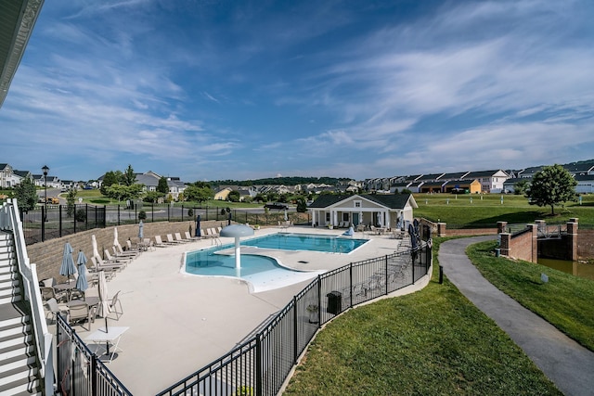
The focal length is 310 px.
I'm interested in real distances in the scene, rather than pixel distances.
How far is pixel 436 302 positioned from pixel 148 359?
30.8 feet

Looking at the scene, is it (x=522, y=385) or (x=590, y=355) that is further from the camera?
(x=590, y=355)

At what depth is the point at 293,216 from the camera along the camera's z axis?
150 feet

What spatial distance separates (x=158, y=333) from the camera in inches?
312

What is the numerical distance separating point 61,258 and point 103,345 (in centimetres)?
887

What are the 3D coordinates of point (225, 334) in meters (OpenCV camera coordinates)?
(-1.83, 3.51, 7.84)

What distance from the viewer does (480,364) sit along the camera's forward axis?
22.8ft

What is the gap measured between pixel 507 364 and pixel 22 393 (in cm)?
1010

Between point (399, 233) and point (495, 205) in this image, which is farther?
point (495, 205)

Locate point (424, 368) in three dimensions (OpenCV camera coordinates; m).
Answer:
(2.78, 3.72, 6.64)

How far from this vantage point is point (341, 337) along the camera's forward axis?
7855 mm

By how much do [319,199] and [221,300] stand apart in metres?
30.3

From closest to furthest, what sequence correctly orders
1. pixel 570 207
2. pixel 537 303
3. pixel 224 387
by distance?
pixel 224 387
pixel 537 303
pixel 570 207

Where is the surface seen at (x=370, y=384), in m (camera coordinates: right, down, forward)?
(1.44, 3.64, 5.95)

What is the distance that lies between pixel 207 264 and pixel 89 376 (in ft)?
45.6

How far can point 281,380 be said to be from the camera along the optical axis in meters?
5.79

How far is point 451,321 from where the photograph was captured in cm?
941

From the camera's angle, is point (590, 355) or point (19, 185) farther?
point (19, 185)

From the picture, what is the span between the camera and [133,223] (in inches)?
909

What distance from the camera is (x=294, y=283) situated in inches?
525

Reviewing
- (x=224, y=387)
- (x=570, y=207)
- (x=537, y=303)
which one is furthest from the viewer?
(x=570, y=207)

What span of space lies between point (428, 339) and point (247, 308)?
5.41 meters

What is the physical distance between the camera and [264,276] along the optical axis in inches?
595
